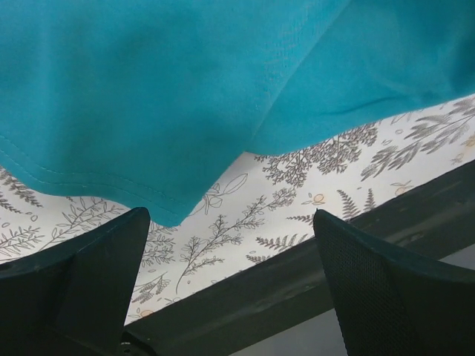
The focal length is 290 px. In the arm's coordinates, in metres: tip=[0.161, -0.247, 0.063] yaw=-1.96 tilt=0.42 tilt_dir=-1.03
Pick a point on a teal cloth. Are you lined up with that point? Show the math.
Teal cloth: pixel (132, 99)
Where the gripper would land: (213, 178)
Error right in the image: about -0.041 m
Error up in the image: about 0.052 m
Image right, in the arm's axes = (cos(yaw), sin(yaw)) = (cos(-1.96), sin(-1.96)) = (-0.379, -0.925)
Image up, in the arm's axes = (-sin(yaw), cos(yaw)) = (0.925, -0.379)
Move = error right * image right + error up * image up = -0.041 * (-0.379, -0.925) + 0.052 * (0.925, -0.379) = (0.064, 0.018) m
Target = tip + move = (0.161, -0.247) + (0.064, 0.018) = (0.225, -0.229) m
Length of the move = sqrt(0.064^2 + 0.018^2) = 0.066 m
Lined up (within 0.02 m)? 0.066 >= 0.02, so no
